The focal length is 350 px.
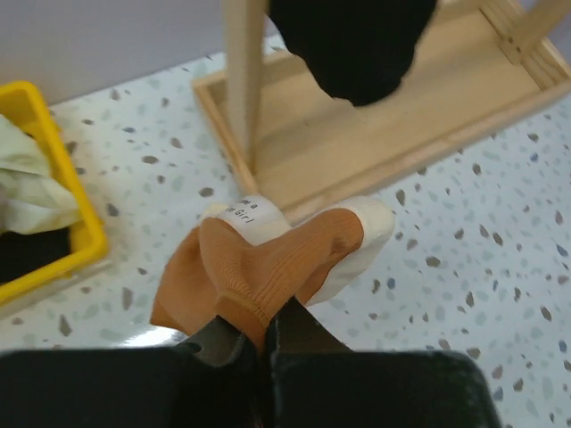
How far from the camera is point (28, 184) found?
0.410 meters

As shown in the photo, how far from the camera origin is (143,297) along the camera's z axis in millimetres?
426

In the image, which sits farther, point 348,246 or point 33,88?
point 33,88

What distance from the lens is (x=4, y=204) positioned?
0.357 m

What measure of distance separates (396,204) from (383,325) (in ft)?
0.566

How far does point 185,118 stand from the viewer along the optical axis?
0.505 meters

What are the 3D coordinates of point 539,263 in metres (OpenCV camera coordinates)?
(0.367, 0.069, 0.508)

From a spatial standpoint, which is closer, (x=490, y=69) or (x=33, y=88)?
(x=33, y=88)

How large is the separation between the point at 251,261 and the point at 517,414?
498 millimetres

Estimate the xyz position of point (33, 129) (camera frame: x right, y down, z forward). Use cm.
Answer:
(-33.9, -11.5, 45.2)

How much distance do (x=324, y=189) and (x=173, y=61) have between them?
300mm

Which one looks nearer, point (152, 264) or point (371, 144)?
point (152, 264)

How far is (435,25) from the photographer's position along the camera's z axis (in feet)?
2.024

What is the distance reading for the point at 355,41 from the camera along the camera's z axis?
10.33 inches

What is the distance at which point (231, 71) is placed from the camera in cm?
32.6

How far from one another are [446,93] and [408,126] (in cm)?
10.2

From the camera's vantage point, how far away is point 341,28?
26.3cm
